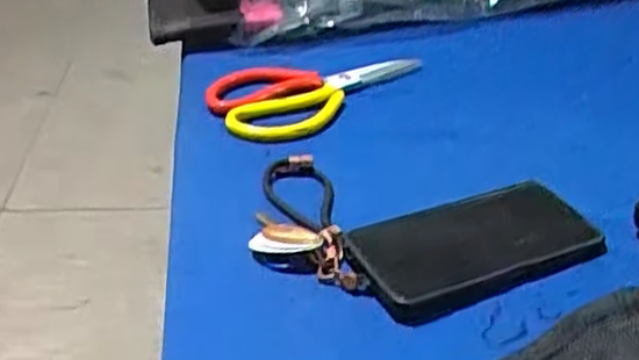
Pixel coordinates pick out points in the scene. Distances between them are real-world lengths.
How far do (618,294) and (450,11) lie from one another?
432 mm

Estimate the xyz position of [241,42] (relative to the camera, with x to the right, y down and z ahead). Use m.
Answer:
(-0.079, -0.138, 0.783)

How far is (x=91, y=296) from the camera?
1.612 metres

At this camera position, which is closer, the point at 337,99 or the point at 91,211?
the point at 337,99

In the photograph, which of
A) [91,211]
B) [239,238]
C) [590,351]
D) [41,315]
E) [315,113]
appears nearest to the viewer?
[590,351]

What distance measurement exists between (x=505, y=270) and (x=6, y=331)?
1269mm

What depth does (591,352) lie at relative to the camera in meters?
0.458

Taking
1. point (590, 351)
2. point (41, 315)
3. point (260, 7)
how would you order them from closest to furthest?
point (590, 351)
point (260, 7)
point (41, 315)

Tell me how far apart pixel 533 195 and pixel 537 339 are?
12.3cm

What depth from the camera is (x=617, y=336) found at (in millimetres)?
466

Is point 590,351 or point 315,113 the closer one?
point 590,351

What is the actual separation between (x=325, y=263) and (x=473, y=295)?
0.093 meters

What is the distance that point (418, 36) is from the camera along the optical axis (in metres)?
0.820

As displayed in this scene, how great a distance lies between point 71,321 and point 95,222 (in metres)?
0.291

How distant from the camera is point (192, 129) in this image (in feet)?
2.122

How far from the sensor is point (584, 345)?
457 millimetres

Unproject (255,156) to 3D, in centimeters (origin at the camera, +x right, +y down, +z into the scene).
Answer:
(-5.0, -1.9, 60.6)

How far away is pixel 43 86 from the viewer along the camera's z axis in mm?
2302

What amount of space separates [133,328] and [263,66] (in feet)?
3.087

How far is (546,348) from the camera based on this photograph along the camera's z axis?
44.8 cm

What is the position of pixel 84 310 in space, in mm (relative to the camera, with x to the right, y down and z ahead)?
(-481, 267, 1594)

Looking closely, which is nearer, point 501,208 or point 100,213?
point 501,208

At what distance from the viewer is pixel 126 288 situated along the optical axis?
5.353 feet
